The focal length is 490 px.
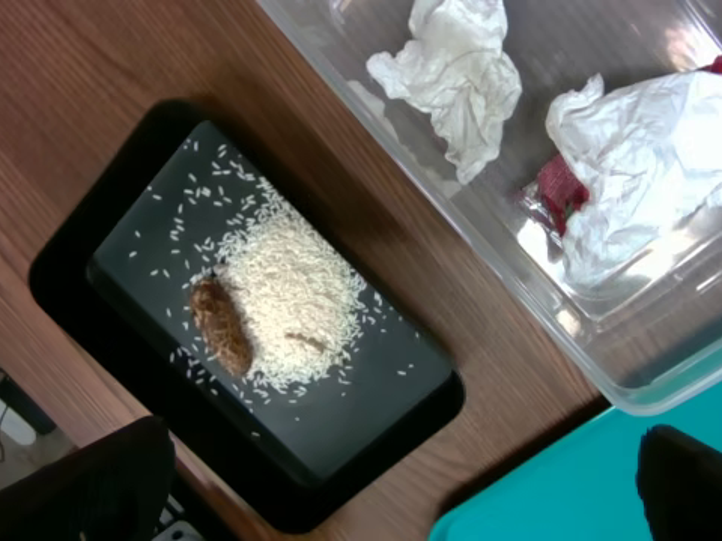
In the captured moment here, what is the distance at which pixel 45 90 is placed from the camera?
1.201 ft

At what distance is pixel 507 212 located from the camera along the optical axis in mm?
309

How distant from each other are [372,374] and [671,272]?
0.214m

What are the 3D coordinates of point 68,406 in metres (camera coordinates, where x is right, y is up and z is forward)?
(-0.240, -0.113, 0.427)

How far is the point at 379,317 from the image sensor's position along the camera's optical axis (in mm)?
347

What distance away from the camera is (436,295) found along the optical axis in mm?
336

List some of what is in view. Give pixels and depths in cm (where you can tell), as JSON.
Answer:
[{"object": "black tray", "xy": [122, 226], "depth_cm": 37.4}, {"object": "clear tub", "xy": [707, 361]}, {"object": "brown scrap", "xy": [223, 326], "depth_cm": 35.6}, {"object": "red wrapper", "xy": [560, 190], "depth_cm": 26.5}]

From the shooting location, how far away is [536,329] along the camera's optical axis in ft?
1.070

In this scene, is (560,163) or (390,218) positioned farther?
(390,218)

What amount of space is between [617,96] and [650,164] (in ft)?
0.126

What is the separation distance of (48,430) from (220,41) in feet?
5.167

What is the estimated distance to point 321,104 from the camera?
0.324 m

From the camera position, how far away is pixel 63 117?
1.205 ft

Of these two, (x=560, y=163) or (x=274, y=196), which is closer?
(x=560, y=163)

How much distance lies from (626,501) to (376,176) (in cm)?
29.4

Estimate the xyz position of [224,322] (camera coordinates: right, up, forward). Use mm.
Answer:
(-95, -37, 356)

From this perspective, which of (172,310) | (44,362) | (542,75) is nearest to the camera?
(542,75)

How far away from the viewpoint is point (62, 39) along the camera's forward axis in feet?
1.162
